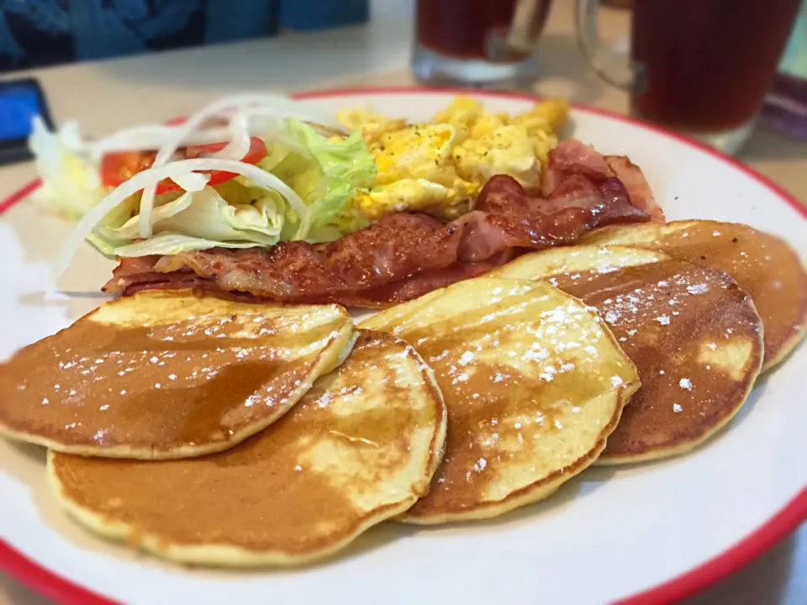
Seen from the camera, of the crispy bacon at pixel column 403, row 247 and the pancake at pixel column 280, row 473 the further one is the crispy bacon.
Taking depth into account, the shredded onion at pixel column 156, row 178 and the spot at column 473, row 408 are 13.2 cm apart.
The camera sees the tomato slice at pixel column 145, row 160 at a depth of 36.3 cm.
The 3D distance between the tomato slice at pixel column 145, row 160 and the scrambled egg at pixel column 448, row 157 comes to 10.4 cm.
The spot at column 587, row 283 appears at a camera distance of 31.9 cm.
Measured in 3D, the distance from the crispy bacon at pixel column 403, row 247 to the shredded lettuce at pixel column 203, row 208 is 6.7 cm.
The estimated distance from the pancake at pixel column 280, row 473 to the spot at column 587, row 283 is 11.0 cm.
